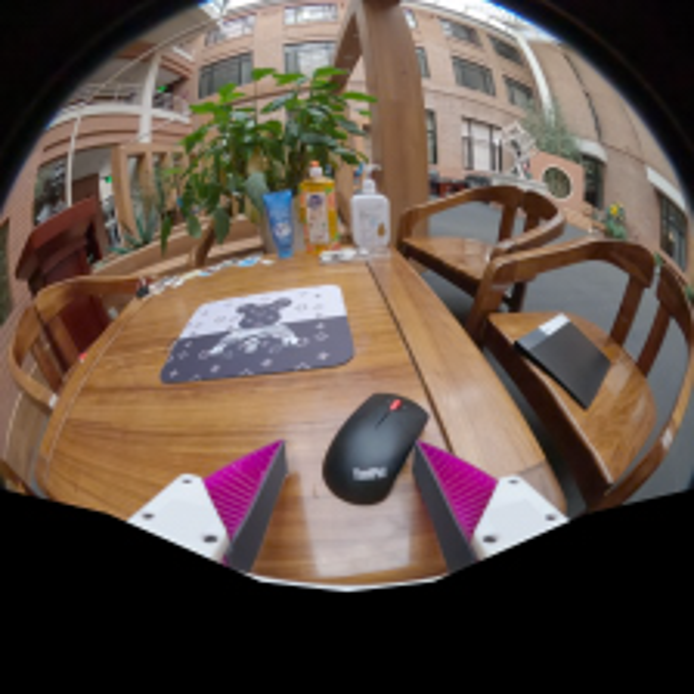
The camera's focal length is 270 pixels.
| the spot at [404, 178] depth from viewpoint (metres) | 1.443 |
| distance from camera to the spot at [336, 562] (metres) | 0.133 |
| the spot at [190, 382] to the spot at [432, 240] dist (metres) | 1.268 |
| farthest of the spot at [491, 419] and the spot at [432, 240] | spot at [432, 240] |
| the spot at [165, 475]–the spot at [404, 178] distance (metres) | 1.800 |
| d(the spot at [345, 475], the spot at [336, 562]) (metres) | 0.064 |
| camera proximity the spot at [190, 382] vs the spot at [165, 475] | spot at [165, 475] |
